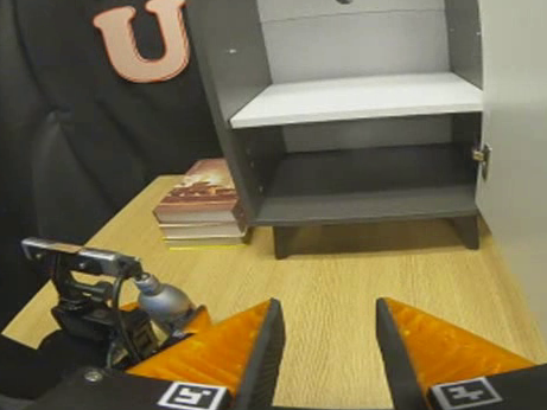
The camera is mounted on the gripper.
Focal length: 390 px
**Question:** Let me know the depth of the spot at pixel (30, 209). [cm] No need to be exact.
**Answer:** It's 116 cm away.

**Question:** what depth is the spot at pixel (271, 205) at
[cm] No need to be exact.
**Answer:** Depth: 72 cm.

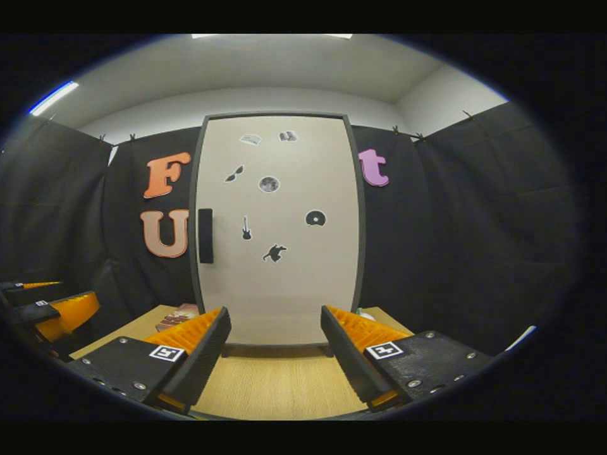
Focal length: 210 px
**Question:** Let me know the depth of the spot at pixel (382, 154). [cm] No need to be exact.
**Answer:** It's 123 cm away.

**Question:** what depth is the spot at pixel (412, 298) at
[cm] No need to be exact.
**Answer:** Depth: 117 cm.

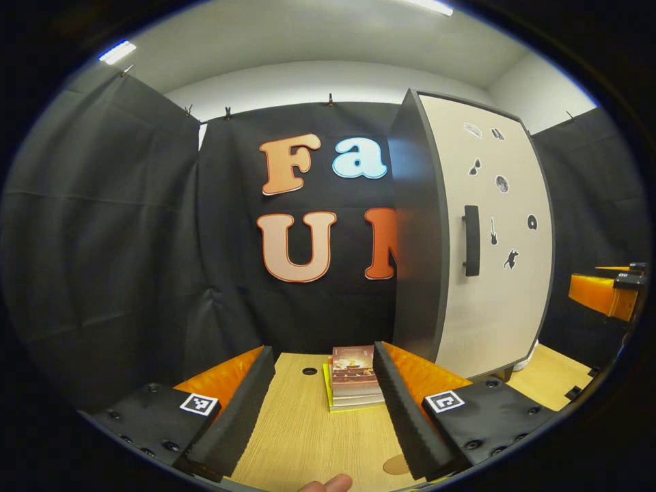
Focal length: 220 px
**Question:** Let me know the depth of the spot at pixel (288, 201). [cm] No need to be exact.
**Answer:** It's 90 cm away.

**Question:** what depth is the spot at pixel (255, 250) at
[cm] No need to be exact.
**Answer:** Depth: 90 cm.

